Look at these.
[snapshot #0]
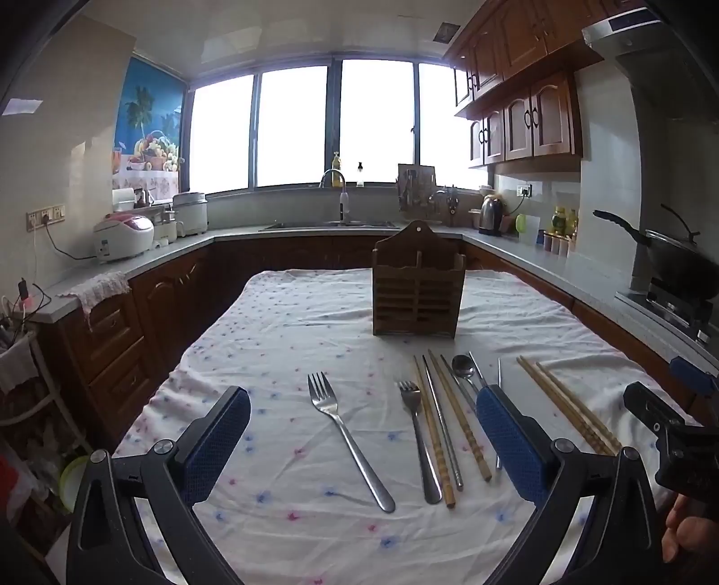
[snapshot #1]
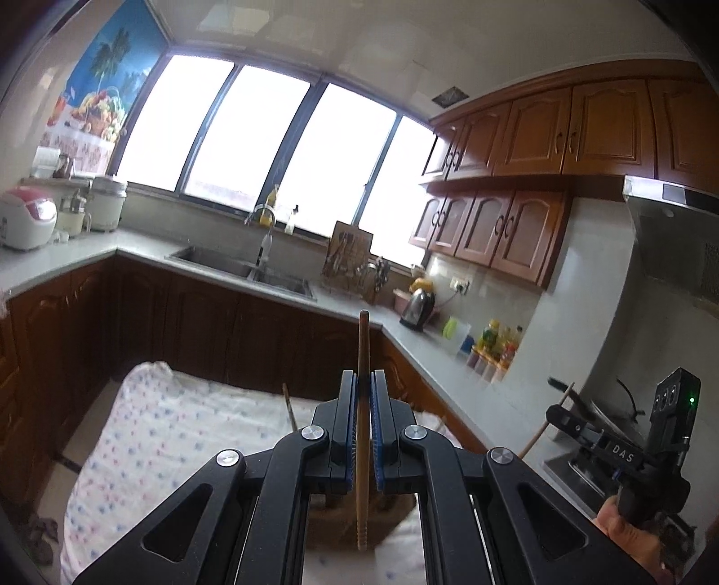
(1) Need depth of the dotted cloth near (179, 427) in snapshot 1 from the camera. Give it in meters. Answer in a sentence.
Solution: From where the picture was taken, the dotted cloth near (179, 427) in snapshot 1 is about 0.382 m away.
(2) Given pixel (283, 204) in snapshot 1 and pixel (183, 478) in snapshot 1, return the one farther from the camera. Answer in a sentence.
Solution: Between pixel (283, 204) in snapshot 1 and pixel (183, 478) in snapshot 1, the greater distance from the camera belongs to pixel (283, 204) in snapshot 1.
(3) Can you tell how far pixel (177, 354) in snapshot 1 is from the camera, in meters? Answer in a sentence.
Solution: Relative to the camera, pixel (177, 354) in snapshot 1 sits at a depth of 1.157 m.
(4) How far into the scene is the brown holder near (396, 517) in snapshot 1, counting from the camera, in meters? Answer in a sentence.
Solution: As far as I can tell, the brown holder near (396, 517) in snapshot 1 is 0.290 m from the camera.
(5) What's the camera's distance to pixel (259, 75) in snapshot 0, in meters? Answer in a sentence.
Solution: Along the camera's viewing axis, pixel (259, 75) in snapshot 0 is 1.584 m out.
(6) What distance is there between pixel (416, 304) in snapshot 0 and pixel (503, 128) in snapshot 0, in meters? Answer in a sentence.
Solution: The 3D distance between pixel (416, 304) in snapshot 0 and pixel (503, 128) in snapshot 0 comes to 1.666 m.
